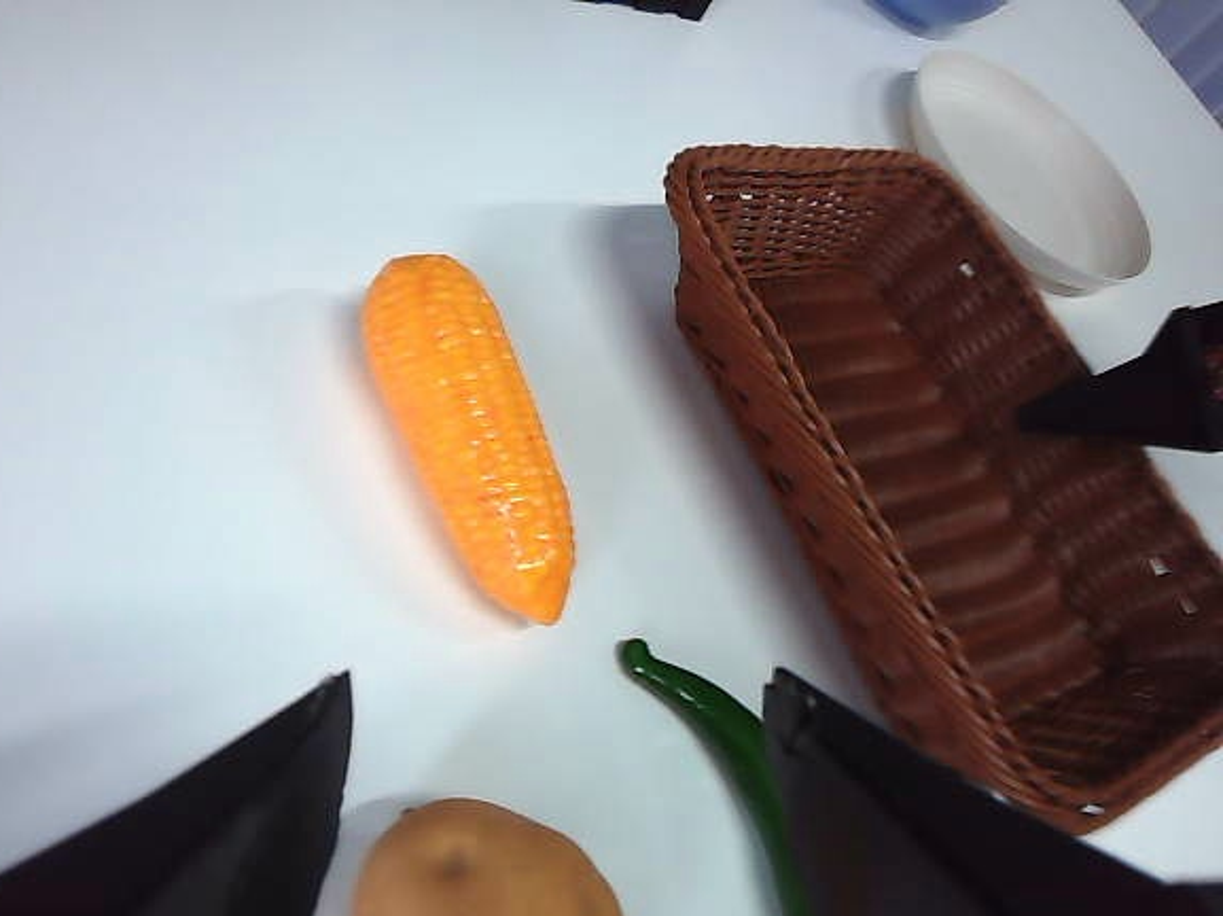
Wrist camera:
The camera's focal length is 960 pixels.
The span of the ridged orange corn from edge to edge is 4.3 cm.
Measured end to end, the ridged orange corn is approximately 13.4 cm.
